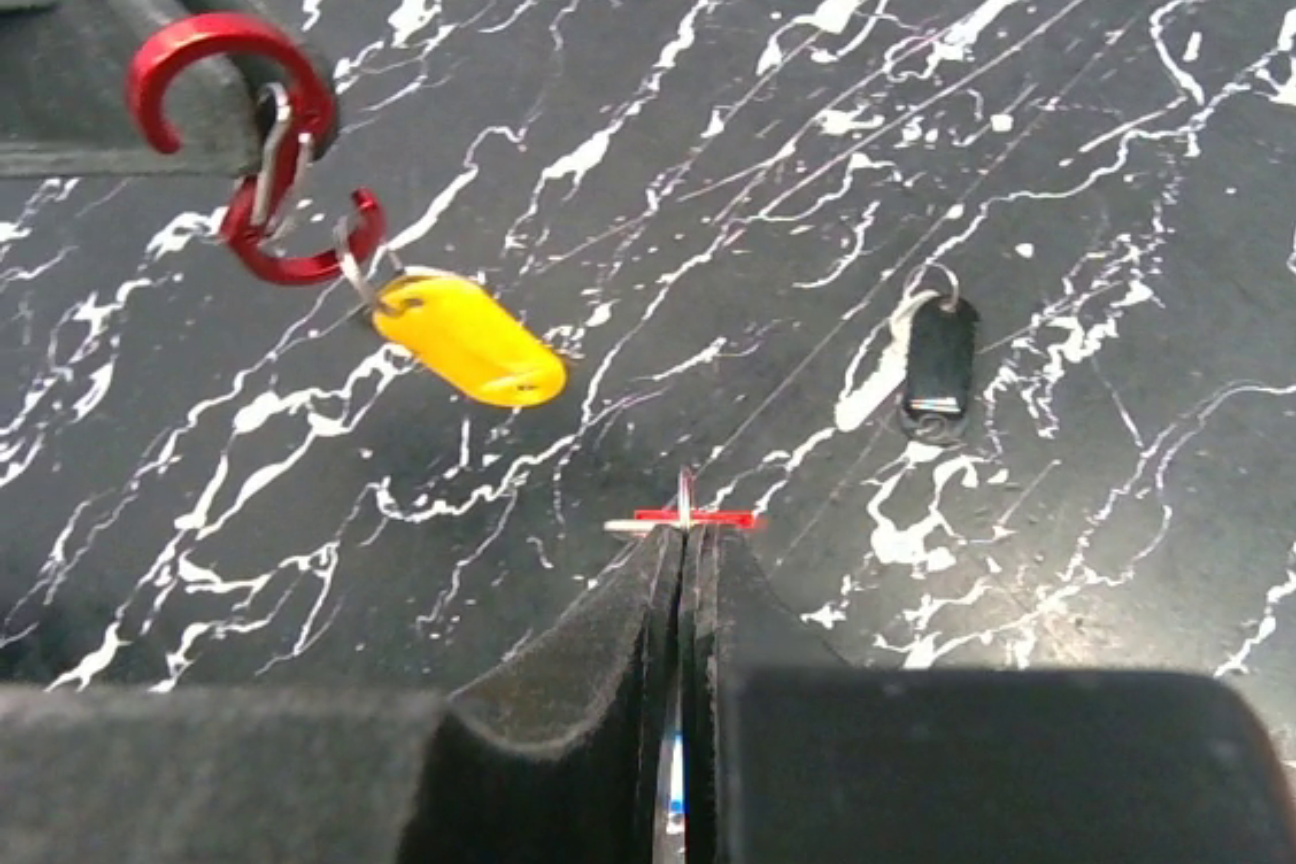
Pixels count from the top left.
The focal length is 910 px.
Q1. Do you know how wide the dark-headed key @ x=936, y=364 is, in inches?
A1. Around 0.8 inches, I'd say.

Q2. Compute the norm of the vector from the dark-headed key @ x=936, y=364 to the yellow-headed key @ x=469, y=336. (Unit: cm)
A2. Looks like 15.9 centimetres.

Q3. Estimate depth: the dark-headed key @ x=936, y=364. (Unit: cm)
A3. It's 28.2 centimetres away.

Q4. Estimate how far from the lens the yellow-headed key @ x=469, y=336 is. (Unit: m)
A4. About 0.170 metres from the camera.

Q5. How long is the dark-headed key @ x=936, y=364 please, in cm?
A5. Around 4.6 centimetres long.

